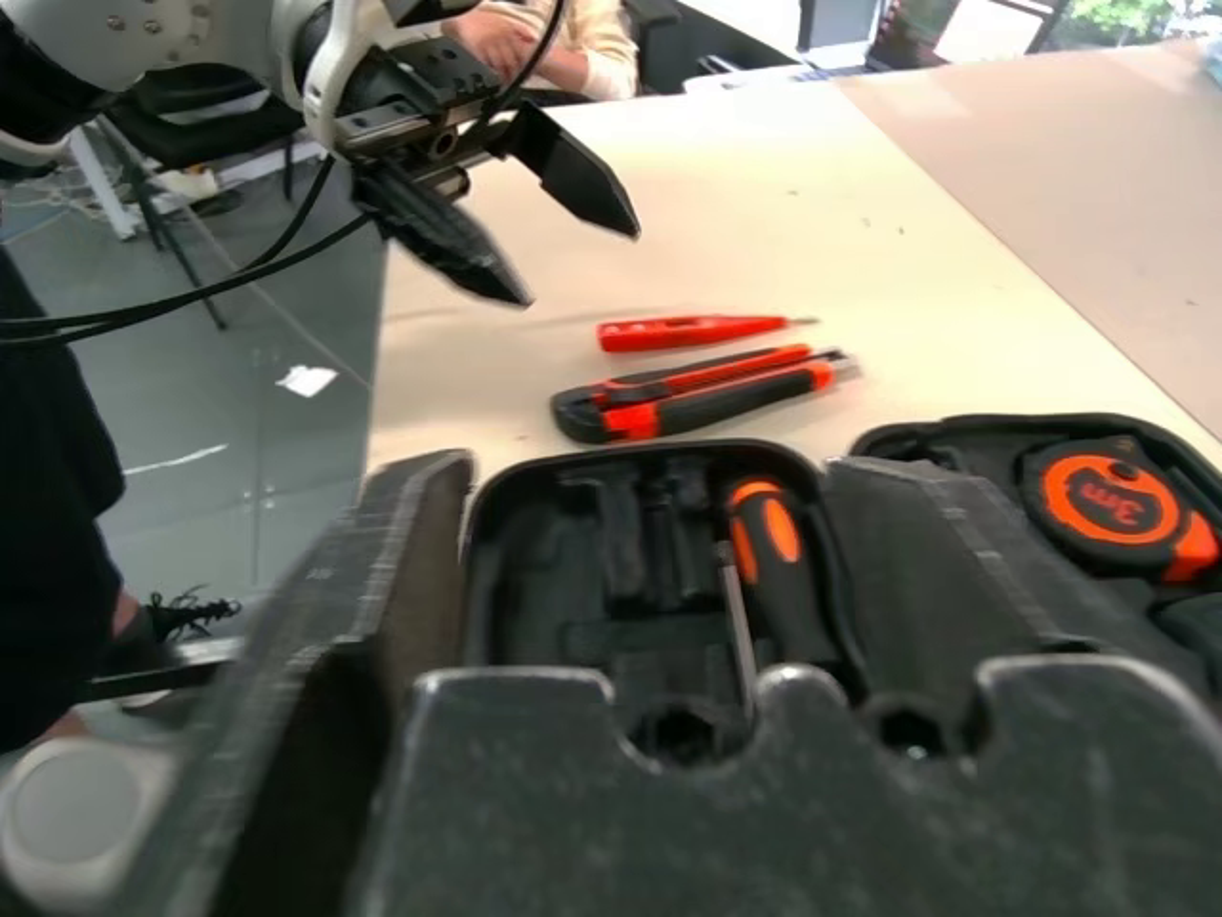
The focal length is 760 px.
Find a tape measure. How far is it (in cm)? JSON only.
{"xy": [1110, 507], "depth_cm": 27.5}
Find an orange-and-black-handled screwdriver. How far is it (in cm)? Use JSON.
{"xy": [774, 558], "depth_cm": 27.1}
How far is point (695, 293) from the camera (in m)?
0.434
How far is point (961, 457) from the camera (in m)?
0.301
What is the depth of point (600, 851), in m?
0.045
